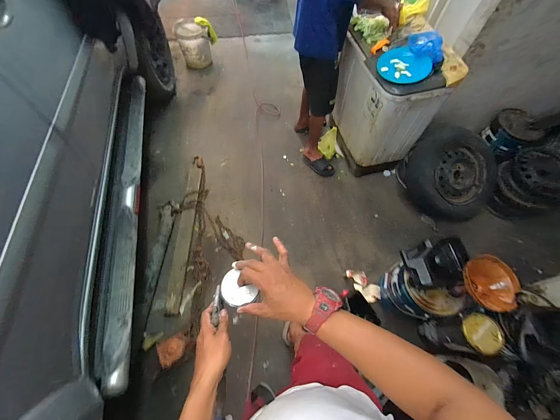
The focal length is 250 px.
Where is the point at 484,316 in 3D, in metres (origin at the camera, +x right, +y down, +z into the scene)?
(0.860, 0.447, 1.048)

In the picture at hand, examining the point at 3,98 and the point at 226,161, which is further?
the point at 226,161

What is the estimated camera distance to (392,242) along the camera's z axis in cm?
158.9

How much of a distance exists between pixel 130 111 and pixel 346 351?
5.331 ft

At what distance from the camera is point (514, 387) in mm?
1215

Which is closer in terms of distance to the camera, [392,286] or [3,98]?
[3,98]

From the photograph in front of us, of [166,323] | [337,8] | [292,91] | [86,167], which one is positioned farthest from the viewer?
[292,91]

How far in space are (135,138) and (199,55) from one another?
52.98 inches

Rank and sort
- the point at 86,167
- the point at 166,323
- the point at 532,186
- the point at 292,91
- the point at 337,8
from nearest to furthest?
the point at 86,167 < the point at 337,8 < the point at 166,323 < the point at 532,186 < the point at 292,91

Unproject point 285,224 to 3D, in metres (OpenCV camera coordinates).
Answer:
(0.038, 0.100, 1.683)

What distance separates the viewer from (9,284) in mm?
481

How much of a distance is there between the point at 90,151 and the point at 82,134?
0.084 meters

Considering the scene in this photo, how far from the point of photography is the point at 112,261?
1.003 meters

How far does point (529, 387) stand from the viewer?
1.168m

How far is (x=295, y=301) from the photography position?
0.433 metres

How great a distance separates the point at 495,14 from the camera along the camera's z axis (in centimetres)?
107.4

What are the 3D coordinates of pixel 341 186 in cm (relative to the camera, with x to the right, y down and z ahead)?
(45.4, -17.4, 182.7)

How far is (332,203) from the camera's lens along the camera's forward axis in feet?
5.862

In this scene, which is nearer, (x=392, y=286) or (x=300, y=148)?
(x=392, y=286)

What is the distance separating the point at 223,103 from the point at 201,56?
0.506 meters

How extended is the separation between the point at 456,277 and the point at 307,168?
3.794ft

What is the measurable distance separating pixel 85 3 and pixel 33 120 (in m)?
0.570

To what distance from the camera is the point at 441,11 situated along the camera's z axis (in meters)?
1.331
